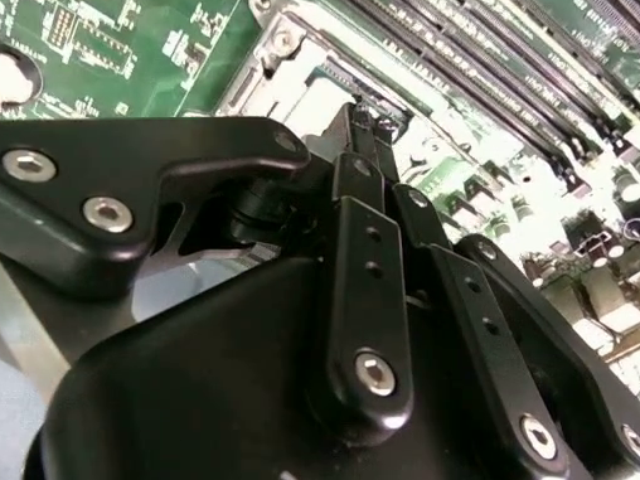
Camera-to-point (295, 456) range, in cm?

6.1 centimeters

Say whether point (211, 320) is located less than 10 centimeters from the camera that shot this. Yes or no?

yes

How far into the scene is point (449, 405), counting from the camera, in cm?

8.2 centimeters

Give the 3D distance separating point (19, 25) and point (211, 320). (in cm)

16.6 centimeters

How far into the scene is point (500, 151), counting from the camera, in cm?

20.2 centimeters

